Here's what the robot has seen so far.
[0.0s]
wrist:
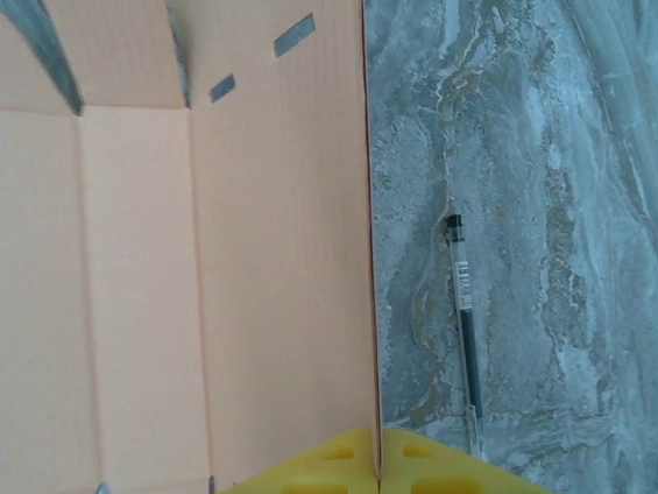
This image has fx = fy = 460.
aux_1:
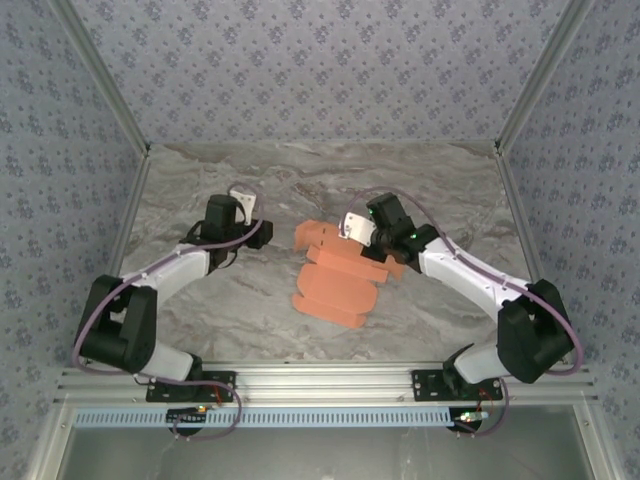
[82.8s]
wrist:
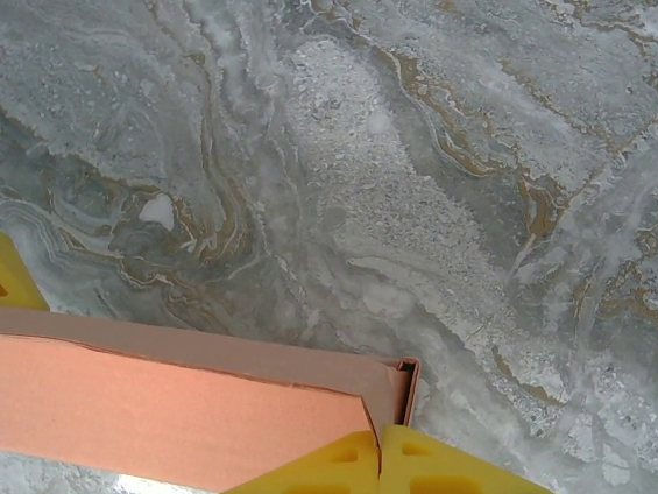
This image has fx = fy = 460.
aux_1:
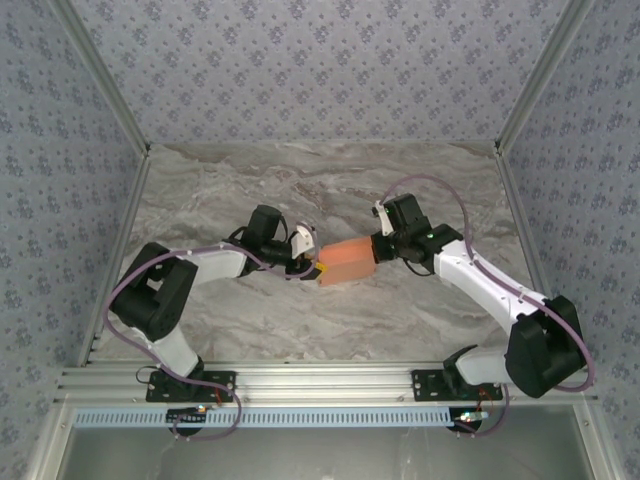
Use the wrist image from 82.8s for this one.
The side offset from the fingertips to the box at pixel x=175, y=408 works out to 4.9 cm left.
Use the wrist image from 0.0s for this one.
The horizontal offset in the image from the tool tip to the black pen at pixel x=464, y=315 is 4.9 cm right.
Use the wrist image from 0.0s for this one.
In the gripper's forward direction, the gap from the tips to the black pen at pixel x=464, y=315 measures 15.1 cm.
